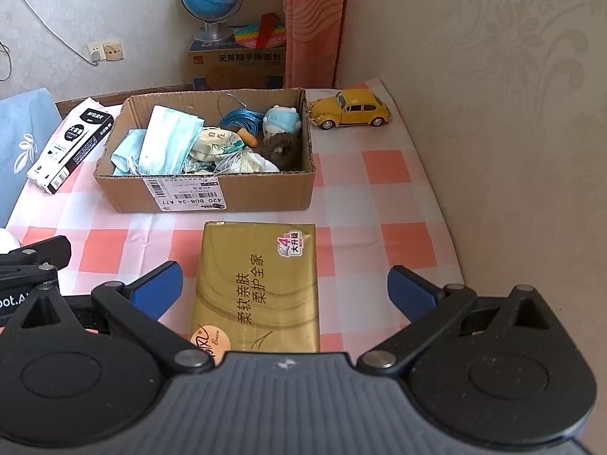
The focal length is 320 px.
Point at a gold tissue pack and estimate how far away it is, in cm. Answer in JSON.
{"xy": [257, 284], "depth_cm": 23.1}
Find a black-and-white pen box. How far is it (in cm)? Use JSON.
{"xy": [71, 152], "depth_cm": 37.7}
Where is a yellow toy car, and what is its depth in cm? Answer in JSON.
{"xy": [351, 111], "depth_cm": 42.1}
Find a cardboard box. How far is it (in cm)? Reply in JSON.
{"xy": [126, 194], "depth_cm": 30.5}
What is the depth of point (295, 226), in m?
0.266
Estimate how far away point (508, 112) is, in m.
0.224
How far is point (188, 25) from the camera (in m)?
1.091
